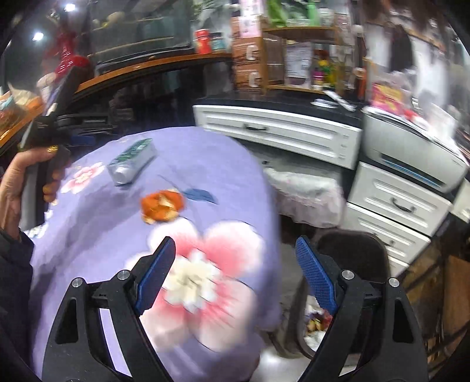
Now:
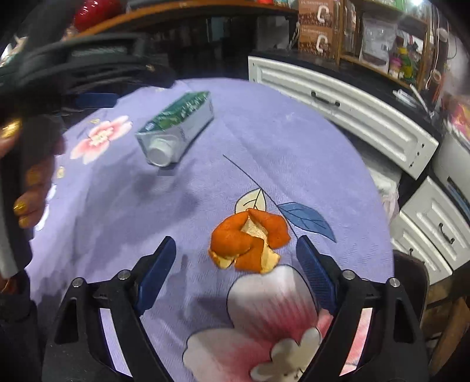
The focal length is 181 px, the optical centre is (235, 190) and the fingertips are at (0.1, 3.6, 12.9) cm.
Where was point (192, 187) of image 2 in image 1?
[140, 195]
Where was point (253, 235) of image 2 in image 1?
[165, 205]
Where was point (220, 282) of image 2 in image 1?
[149, 231]
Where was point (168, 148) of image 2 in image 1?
[125, 172]
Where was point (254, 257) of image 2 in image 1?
[163, 214]
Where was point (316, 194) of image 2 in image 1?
[211, 183]
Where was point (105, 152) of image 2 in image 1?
[88, 185]
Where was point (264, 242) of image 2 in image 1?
[169, 208]
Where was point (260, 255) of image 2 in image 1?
[167, 213]
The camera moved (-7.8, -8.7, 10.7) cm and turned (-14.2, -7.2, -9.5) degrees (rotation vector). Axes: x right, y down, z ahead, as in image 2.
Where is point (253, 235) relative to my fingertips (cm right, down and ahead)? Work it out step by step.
Same point in image 1: (165, 205)
Lens distortion: small
With the camera's turn undone = (165, 205) rotated by (14.2, 7.2, 9.5) degrees = (191, 151)
Parallax in y = 151 − 235 = -84 px
Pixels from centre = 151 − 190 = -39 px
Depth = (focal length × move down − pixels from centre × move ahead) ÷ parallax = (181 × (-8.7) − (-39) × 10.7) ÷ (-84) = (-1574.7 − (-417.3)) ÷ (-84) = -1157.4 ÷ (-84) = 13.8 cm
Right of the camera = (x − centre x) × depth ÷ focal length = (253 − 235) × 13.8 ÷ 181 = 1.4 cm
Down from the camera = (y − centre y) × depth ÷ focal length = (235 − 190) × 13.8 ÷ 181 = 3.4 cm
Offset = (right, down, depth) − fingertips = (1.4, 3.4, 13.8) − (0.1, 3.6, 12.9) = (1.3, -0.2, 0.9) cm
Would the fingertips close on that exact spot? maybe
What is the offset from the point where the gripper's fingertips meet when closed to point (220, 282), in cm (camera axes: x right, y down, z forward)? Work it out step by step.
Same point in image 1: (149, 231)
Lens distortion: noticeable, but triangulation still works here
With the camera's turn undone = (149, 231) rotated by (14.2, 7.2, 9.5) degrees = (175, 173)
Parallax in y = 173 − 282 = -109 px
Pixels from centre = 173 − 190 = -17 px
Depth = (focal length × move down − pixels from centre × move ahead) ÷ parallax = (181 × (-8.7) − (-17) × 10.7) ÷ (-109) = (-1574.7 − (-181.9)) ÷ (-109) = -1392.8 ÷ (-109) = 12.8 cm
Right of the camera ≈ -1.1 cm
Down from the camera ≈ 7.2 cm
Offset = (right, down, depth) − fingertips = (-1.1, 7.2, 12.8) − (0.1, 3.6, 12.9) = (-1.2, 3.6, -0.1) cm
Would the fingertips close on that exact spot? no
